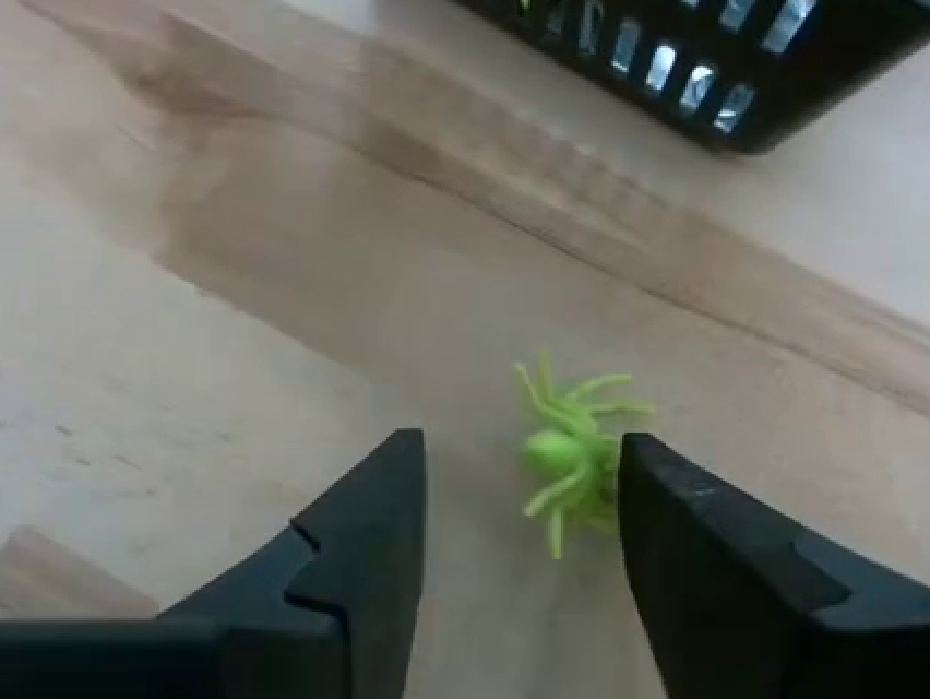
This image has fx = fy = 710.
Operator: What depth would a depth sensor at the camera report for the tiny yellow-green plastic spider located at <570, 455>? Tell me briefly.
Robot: About 0.111 metres.
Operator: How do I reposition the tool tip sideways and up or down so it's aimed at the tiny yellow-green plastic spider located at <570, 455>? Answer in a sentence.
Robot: Move the gripper 0.005 metres to the right and 0.002 metres up.
